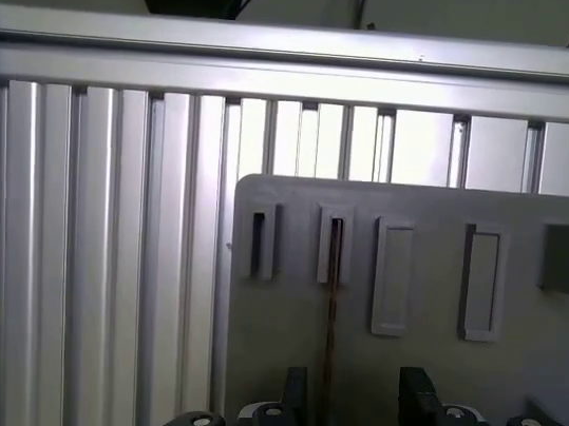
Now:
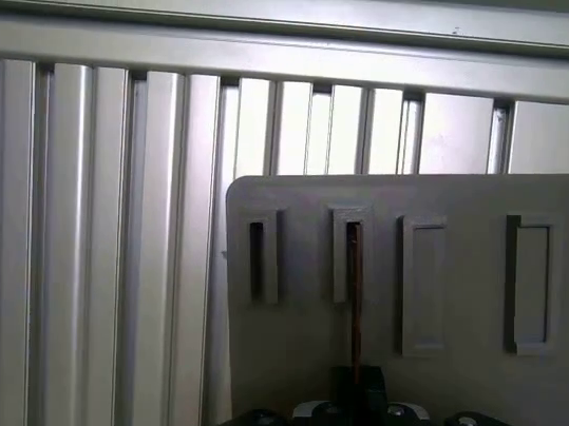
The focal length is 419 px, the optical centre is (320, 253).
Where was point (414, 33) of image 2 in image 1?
[387, 60]
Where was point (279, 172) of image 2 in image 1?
[276, 175]
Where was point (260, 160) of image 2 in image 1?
[258, 167]
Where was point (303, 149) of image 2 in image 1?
[294, 157]
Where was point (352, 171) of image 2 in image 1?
[335, 175]
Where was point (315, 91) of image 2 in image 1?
[304, 108]
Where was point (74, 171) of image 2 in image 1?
[103, 176]
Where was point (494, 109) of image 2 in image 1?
[455, 122]
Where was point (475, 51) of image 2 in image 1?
[439, 74]
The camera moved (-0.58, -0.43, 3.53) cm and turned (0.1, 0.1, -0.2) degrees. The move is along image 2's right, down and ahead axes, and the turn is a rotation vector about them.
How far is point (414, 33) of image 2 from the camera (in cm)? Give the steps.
In image 1: (387, 60)
Lens distortion: small
Corrected for the turn = (387, 60) rotated by (-0.1, -0.1, 0.2) degrees = (387, 61)
Shift in y = 61 − 33 = 28 px
Pixels from centre = 61 − 253 = -192 px
Depth = (focal length × move down − pixels from centre × move ahead) ÷ shift = (419 × (-0.43) − (-192) × 3.53) ÷ 28 = (-180.17 − (-677.76)) ÷ 28 = 497.59 ÷ 28 = 17.8 cm
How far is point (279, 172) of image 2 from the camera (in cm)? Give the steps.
In image 1: (276, 175)
Lens distortion: small
Corrected for the turn = (276, 175) rotated by (-0.1, -0.1, 0.2) degrees = (276, 176)
Shift in y = 176 − 172 = 4 px, too small to triangulate
Estimated depth ≈ 18.0 cm
